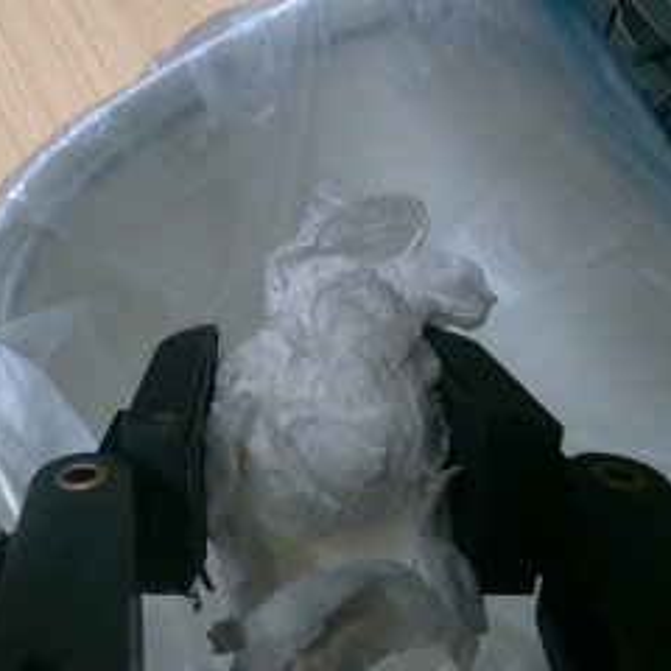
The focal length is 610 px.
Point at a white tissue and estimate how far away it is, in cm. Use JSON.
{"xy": [350, 582], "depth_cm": 7.7}
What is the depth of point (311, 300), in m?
0.093
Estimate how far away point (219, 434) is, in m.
0.084
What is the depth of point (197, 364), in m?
0.089
